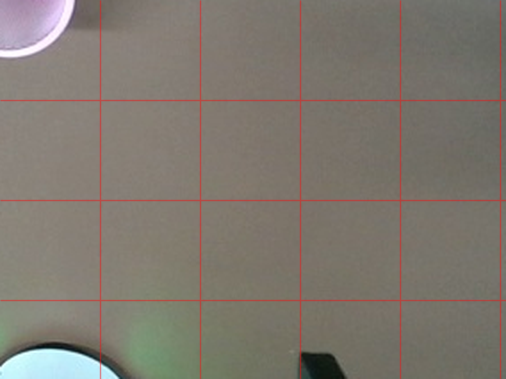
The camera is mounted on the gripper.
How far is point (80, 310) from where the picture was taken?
~26.1 in

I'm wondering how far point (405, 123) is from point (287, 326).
~9.2 in

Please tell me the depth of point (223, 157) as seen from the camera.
~22.6 in

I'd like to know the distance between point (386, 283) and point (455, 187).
~4.4 in

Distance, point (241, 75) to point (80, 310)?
~11.4 in

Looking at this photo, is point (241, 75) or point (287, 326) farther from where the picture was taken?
point (287, 326)

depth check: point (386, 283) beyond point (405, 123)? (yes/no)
yes

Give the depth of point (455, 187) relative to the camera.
~23.7 in

